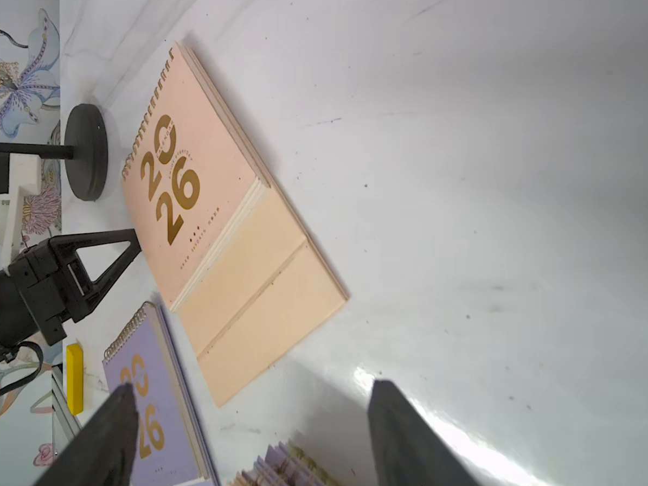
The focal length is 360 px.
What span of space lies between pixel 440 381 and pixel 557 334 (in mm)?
48

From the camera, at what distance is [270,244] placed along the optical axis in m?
0.22

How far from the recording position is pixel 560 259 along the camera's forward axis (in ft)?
0.47

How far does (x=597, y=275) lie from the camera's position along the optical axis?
0.14m

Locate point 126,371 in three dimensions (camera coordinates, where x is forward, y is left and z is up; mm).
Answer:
(354, 205, -124)

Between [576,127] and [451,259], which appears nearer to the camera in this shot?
[576,127]

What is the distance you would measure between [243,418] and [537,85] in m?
0.24

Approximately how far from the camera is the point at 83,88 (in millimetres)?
395

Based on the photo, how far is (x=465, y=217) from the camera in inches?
6.31

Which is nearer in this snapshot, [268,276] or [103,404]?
[103,404]

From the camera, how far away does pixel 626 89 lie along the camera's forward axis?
0.422 feet

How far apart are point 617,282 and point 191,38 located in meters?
0.27

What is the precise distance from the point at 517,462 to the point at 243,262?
0.16 meters

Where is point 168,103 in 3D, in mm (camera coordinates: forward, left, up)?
(256, 121, 101)

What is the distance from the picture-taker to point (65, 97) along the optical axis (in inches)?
17.33

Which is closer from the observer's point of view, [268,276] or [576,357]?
[576,357]

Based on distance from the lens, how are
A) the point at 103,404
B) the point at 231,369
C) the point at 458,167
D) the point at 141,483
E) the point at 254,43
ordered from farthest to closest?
the point at 141,483 → the point at 231,369 → the point at 254,43 → the point at 458,167 → the point at 103,404

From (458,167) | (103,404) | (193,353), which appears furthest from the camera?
(193,353)

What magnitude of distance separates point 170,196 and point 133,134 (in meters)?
0.11

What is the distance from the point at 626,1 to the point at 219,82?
201mm

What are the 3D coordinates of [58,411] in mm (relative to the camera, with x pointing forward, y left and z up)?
(601, 478, -286)

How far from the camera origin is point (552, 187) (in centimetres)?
14.3

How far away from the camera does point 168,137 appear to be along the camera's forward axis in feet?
0.86
